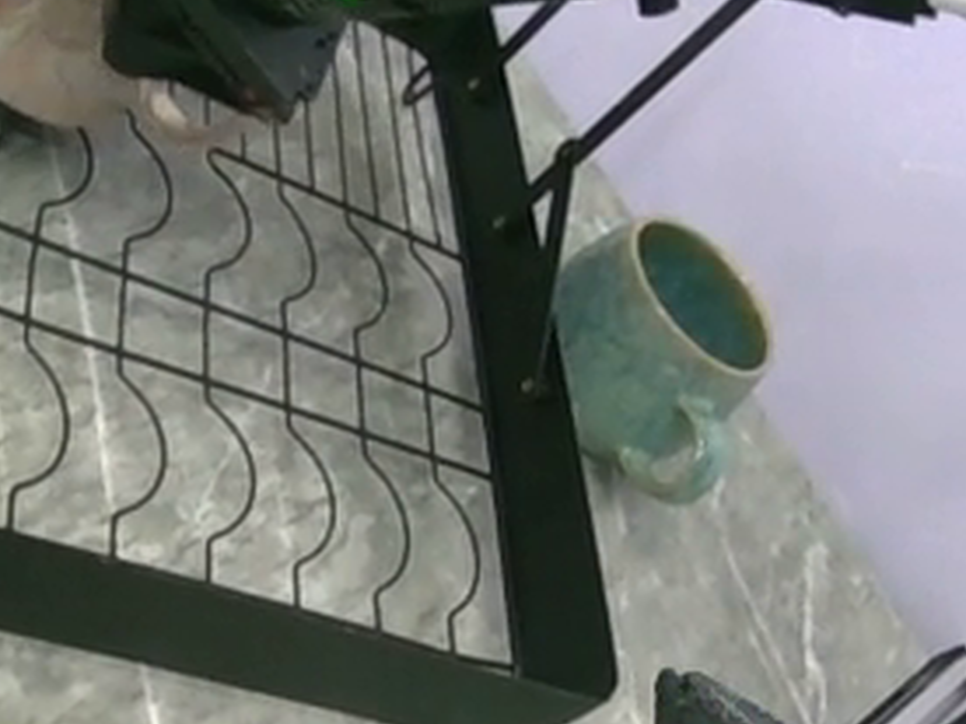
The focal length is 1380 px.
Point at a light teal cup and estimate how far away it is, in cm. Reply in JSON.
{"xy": [659, 323], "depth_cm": 60.0}
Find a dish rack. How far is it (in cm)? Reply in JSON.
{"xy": [208, 410], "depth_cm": 53.0}
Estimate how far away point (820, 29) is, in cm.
75.0
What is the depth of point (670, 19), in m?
0.80
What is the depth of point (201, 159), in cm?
58.7
